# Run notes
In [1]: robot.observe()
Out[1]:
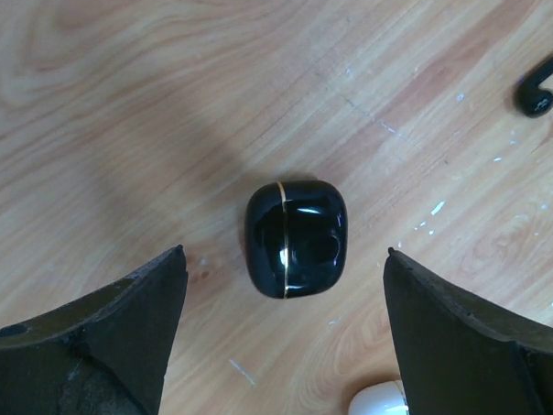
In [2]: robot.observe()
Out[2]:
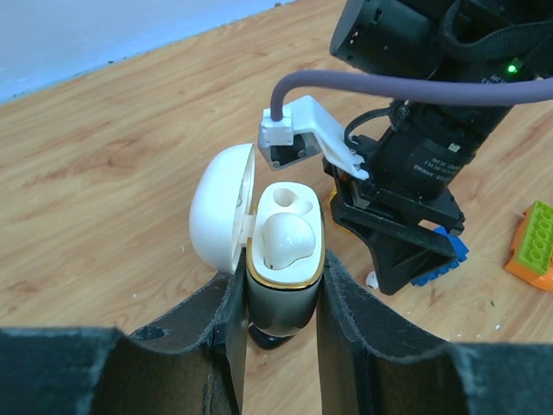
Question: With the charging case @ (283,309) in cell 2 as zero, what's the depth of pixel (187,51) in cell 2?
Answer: approx. 47.9 cm

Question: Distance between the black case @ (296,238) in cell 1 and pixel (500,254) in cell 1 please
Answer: approx. 13.1 cm

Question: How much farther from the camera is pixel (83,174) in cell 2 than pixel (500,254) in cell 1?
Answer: 22.9 cm

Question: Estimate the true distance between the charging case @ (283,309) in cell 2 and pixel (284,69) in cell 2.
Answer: approx. 53.8 cm

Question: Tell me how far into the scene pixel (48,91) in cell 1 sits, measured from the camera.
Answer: approx. 14.8 cm

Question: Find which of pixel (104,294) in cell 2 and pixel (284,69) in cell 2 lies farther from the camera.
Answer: pixel (284,69) in cell 2

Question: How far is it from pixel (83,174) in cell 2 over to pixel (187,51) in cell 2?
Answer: approx. 25.5 cm

